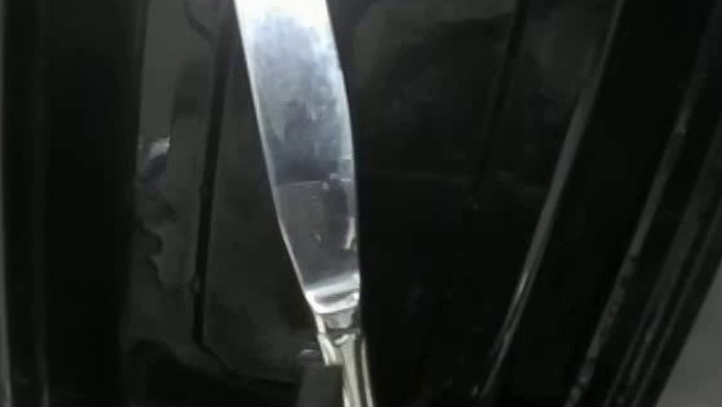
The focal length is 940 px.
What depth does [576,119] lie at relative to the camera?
22.5 cm

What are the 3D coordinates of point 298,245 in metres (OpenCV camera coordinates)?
(-0.014, 0.010, 0.213)

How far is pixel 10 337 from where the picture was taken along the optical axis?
0.668 ft

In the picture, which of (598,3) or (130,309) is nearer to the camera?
(598,3)

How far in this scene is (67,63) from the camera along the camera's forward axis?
19.5cm

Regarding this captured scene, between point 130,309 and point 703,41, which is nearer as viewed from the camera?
point 703,41

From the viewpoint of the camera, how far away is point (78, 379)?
0.24 meters

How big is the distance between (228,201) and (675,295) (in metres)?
0.11

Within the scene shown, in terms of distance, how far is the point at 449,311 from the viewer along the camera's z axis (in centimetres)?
25.5

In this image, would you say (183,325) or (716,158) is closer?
(716,158)

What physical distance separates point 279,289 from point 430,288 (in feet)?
0.13

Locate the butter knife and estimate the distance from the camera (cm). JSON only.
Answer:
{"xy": [304, 117], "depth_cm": 20.5}

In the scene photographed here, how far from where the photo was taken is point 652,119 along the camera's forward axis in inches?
7.96

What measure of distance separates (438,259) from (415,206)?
0.02 meters

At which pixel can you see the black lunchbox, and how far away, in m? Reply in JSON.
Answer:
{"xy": [695, 137], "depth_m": 0.186}

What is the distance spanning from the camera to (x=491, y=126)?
228mm

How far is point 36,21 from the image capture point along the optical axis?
18.3 centimetres

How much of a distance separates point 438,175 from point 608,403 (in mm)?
69

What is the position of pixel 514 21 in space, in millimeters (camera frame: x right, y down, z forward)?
(35, -41, 216)
